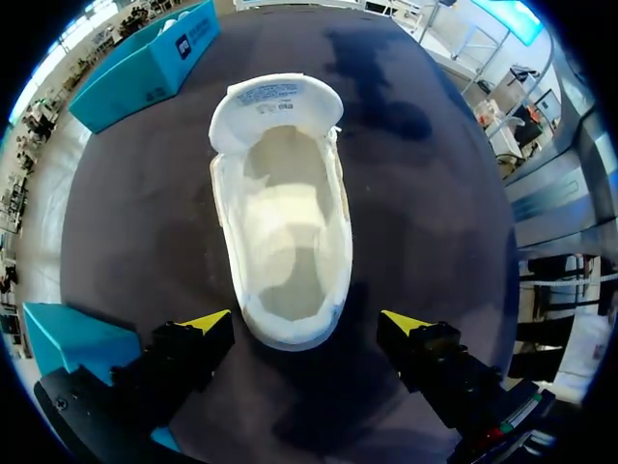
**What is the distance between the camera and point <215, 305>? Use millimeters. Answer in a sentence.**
The distance from the camera to point <215, 305> is 201 mm.

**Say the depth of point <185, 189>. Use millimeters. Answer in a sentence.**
Along the camera's viewing axis, point <185, 189> is 226 mm out.

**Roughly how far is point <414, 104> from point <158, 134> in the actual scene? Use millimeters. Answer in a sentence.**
From point <414, 104> to point <158, 134> it is 450 mm.

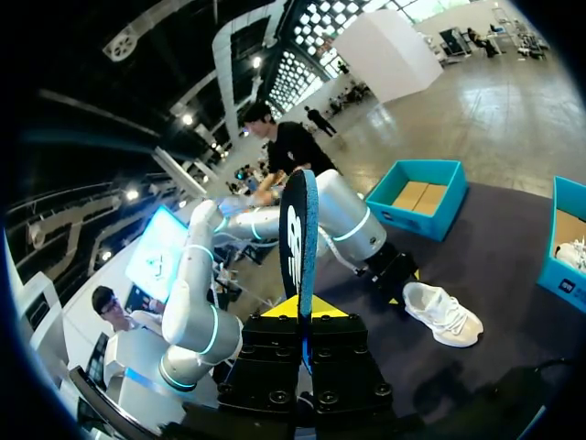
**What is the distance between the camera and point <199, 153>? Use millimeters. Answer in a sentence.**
The distance from the camera to point <199, 153> is 6155 mm.

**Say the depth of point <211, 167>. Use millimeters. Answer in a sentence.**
Along the camera's viewing axis, point <211, 167> is 6398 mm out.

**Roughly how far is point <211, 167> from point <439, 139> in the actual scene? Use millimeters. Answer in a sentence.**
From point <211, 167> to point <439, 139> it is 7053 mm.

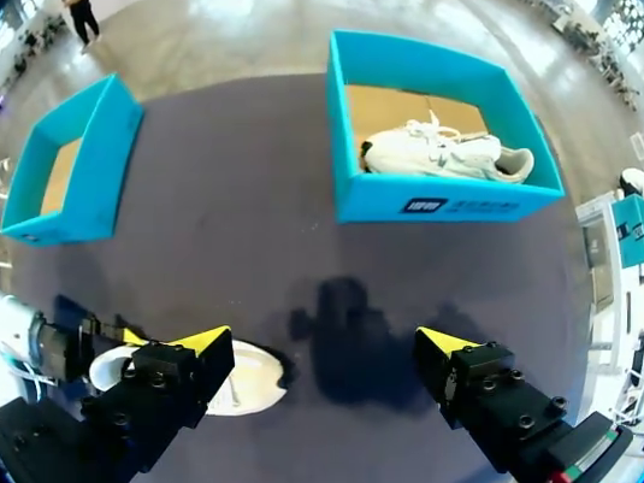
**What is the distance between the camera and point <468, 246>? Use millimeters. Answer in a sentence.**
The distance from the camera to point <468, 246> is 380 mm.

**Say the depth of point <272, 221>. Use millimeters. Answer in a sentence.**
Along the camera's viewing axis, point <272, 221> is 373 mm out.

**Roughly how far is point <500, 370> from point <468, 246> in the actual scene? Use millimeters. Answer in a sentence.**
From point <500, 370> to point <468, 246> it is 374 mm.

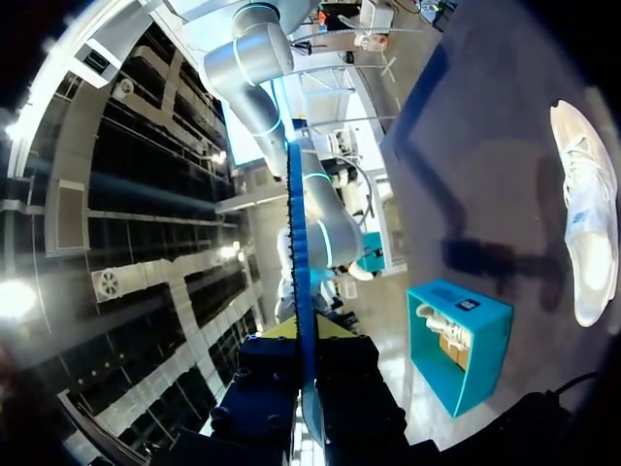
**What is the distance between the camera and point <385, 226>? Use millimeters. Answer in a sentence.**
The distance from the camera to point <385, 226> is 1412 mm.

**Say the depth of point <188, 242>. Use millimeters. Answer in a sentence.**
Along the camera's viewing axis, point <188, 242> is 4234 mm out.

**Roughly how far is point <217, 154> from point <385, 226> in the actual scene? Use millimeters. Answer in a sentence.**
From point <217, 154> to point <385, 226> it is 5990 mm.

